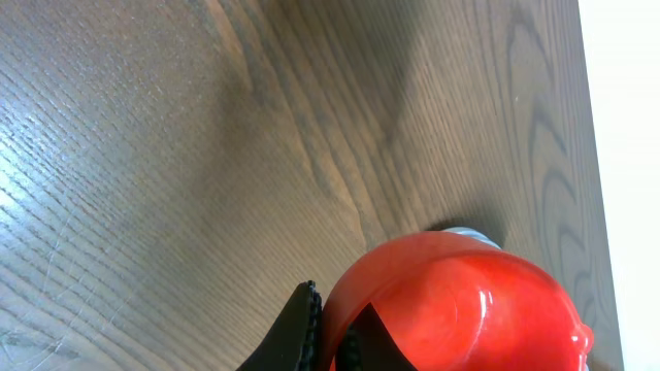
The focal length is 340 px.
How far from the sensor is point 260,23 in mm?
203

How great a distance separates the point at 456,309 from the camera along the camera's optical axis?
0.370 ft

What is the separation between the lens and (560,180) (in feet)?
1.413

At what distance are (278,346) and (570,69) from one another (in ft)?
1.488

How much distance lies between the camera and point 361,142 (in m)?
0.261

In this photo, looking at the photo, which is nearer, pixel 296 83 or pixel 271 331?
pixel 271 331

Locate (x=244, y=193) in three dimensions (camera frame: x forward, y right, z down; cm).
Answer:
(22.5, -5.9, 0.5)

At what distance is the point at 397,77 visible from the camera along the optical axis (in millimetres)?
263

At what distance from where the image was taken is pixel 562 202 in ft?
1.473

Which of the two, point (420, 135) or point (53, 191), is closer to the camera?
point (53, 191)

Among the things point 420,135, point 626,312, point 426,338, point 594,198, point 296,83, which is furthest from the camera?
point 626,312

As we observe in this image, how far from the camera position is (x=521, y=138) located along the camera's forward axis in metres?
0.365

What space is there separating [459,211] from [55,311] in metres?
0.330

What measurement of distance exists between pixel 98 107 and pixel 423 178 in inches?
9.70

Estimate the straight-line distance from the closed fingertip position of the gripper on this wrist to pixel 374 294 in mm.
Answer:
20

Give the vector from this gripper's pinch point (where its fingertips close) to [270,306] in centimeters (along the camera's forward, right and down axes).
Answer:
(16.4, -4.7, 6.0)

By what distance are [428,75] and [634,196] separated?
1.317 feet

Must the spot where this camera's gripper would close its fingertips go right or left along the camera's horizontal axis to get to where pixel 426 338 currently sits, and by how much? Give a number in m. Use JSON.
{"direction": "right", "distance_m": 0.032}

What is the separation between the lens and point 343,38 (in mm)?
232

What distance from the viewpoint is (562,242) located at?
0.480 m

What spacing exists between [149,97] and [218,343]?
0.176 m

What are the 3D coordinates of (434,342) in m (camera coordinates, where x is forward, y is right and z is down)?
(0.113, 0.035, 0.053)

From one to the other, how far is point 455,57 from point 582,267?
17.92 inches

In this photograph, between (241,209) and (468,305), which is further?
(241,209)

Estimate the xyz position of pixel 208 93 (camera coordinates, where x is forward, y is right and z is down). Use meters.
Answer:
(0.199, -0.074, -0.055)

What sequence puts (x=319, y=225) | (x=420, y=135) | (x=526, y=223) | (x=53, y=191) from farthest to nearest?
1. (x=526, y=223)
2. (x=420, y=135)
3. (x=319, y=225)
4. (x=53, y=191)

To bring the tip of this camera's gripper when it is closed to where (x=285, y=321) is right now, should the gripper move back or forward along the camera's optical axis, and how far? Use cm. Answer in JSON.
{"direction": "back", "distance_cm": 2.5}
